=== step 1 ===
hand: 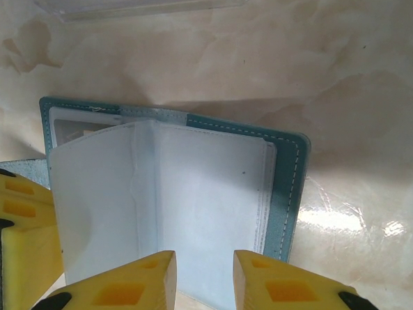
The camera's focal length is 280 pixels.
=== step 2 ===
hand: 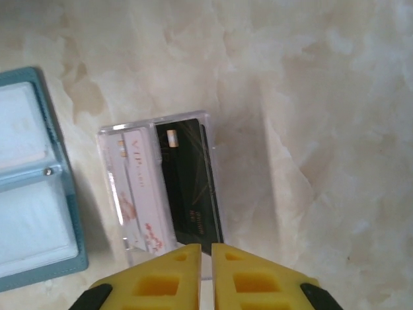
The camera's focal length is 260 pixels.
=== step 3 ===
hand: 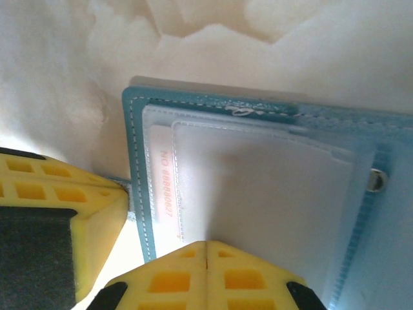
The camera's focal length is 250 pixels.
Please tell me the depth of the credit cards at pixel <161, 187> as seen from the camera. From where the picture was taken, the credit cards at pixel <161, 187> is about 9.8 cm away.
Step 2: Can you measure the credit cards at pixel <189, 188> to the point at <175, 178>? A straight line from the credit cards at pixel <189, 188> to the point at <175, 178> would be 1.2 cm long.
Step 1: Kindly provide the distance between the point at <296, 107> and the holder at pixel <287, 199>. Measured point to point, the point at <296, 107> and the holder at pixel <287, 199> are 4.3 cm apart.
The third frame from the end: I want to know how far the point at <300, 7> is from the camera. The depth of the point at <300, 7> is 10.9 cm.
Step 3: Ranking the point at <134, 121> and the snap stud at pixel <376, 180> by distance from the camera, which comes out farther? Seen from the camera, of the point at <134, 121> and the snap stud at pixel <376, 180> the further one is the point at <134, 121>.
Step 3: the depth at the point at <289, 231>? The camera sees the point at <289, 231> at a depth of 7.8 cm.
